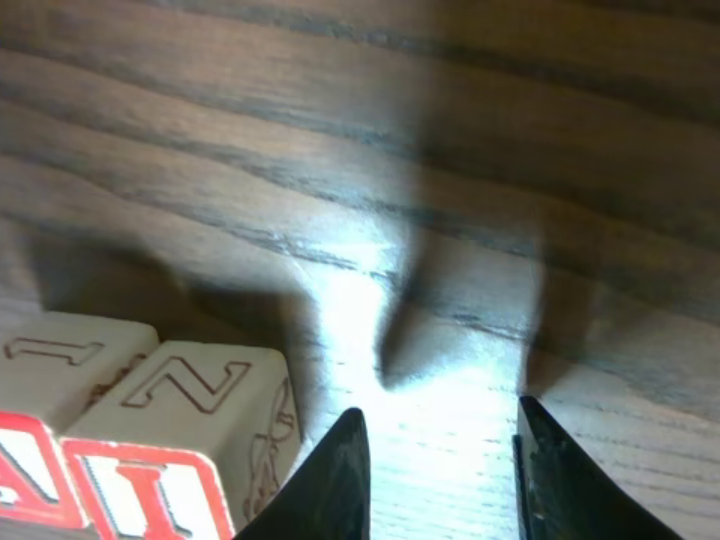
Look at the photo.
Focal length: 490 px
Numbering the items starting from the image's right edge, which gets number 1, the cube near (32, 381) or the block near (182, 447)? the block
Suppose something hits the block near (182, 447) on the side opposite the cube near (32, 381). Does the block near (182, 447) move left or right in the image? left
